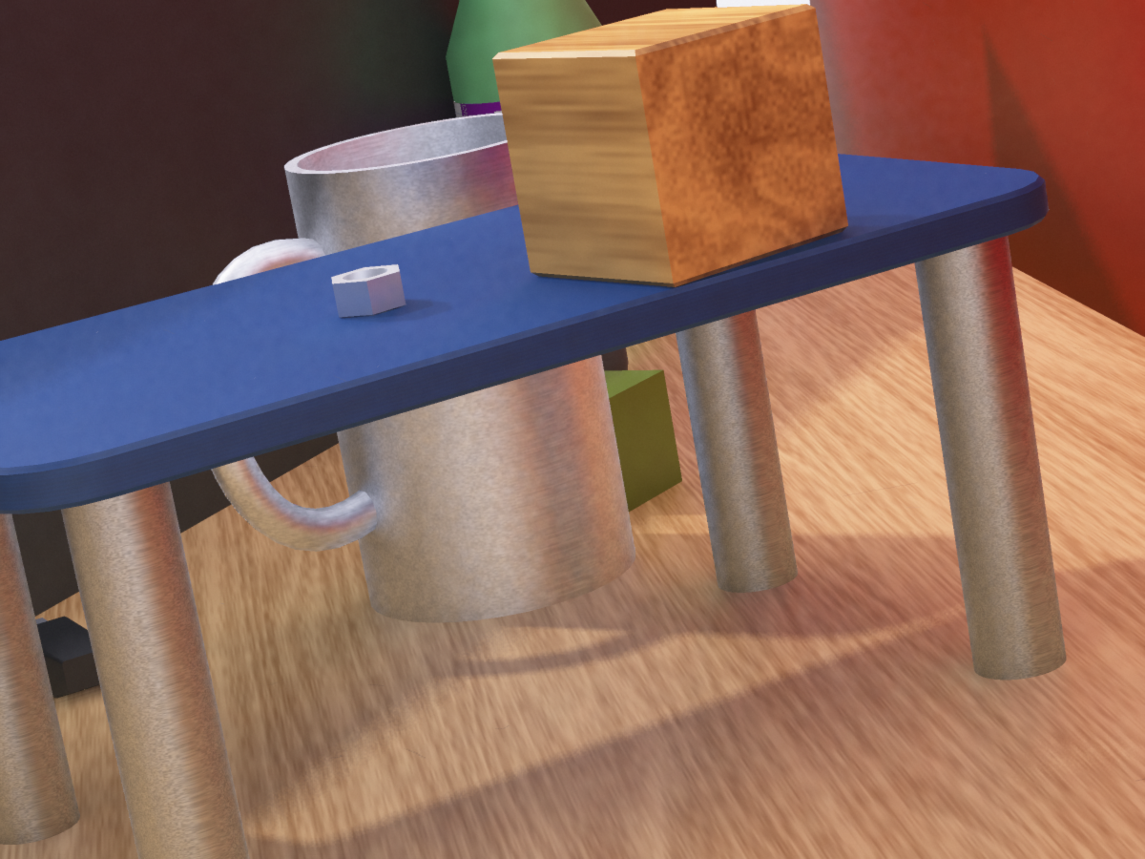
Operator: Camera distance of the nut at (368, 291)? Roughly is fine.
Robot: The nut at (368, 291) sits about 55 cm away.
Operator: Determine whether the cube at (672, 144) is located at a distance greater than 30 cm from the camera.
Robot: yes
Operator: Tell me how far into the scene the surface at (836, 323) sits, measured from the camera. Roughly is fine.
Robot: 92 cm, roughly.
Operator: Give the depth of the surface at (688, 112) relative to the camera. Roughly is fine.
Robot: The surface at (688, 112) sits about 52 cm away.
